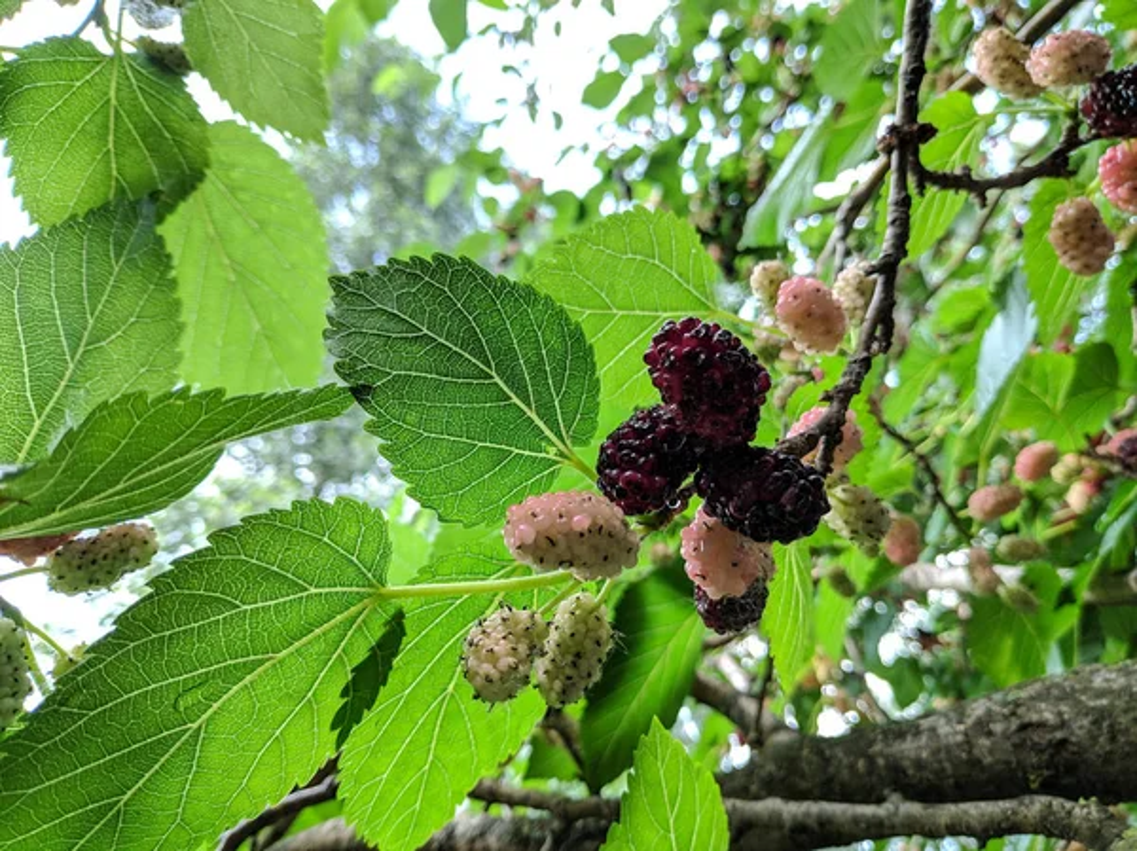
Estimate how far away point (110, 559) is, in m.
0.162
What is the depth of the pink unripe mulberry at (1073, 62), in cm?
21.8
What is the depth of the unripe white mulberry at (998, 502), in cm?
33.8
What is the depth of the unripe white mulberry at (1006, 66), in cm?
23.5
